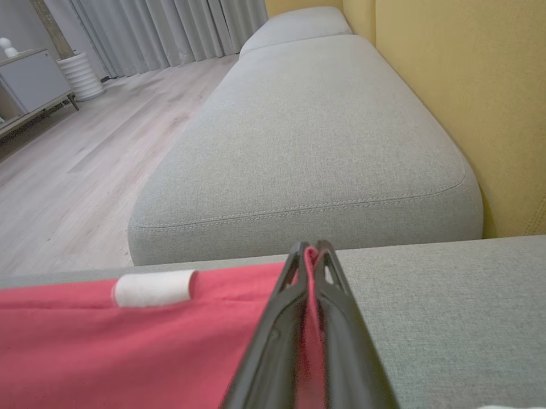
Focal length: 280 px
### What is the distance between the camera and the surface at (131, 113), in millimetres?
About 2224mm.

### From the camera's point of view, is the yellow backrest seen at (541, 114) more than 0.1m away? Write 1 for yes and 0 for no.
1

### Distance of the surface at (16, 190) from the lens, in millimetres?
About 1570mm.

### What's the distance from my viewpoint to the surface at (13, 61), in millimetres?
About 2123mm.

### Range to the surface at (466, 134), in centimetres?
About 42.8cm.

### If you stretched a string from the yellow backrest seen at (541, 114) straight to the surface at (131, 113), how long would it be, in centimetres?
About 241.5cm.

